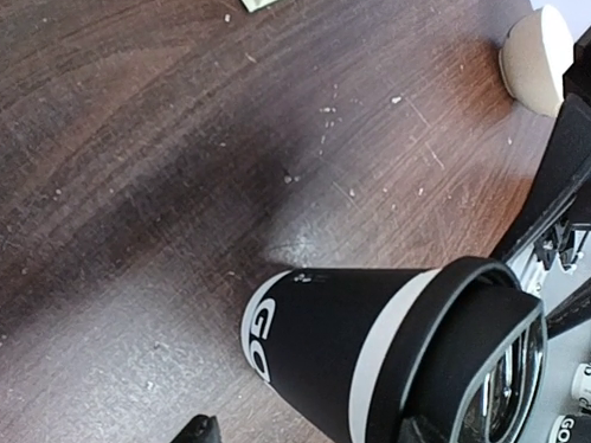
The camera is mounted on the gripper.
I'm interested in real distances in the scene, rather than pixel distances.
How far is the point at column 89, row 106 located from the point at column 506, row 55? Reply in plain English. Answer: The point at column 89, row 106 and the point at column 506, row 55 sit about 13.8 inches from each other.
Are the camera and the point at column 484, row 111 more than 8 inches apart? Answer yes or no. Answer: Yes
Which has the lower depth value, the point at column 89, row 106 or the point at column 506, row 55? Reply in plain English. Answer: Looking at the point at column 89, row 106 and the point at column 506, row 55, what sits nearer the lens is the point at column 89, row 106.
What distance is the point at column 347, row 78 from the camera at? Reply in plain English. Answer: The point at column 347, row 78 lies at roughly 9.0 inches from the camera.
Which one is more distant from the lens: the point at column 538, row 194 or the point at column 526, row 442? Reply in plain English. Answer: From the camera's viewpoint, the farther of the point at column 538, row 194 and the point at column 526, row 442 is the point at column 526, row 442.
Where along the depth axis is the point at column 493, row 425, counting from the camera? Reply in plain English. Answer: The point at column 493, row 425 sits 4.1 inches from the camera.
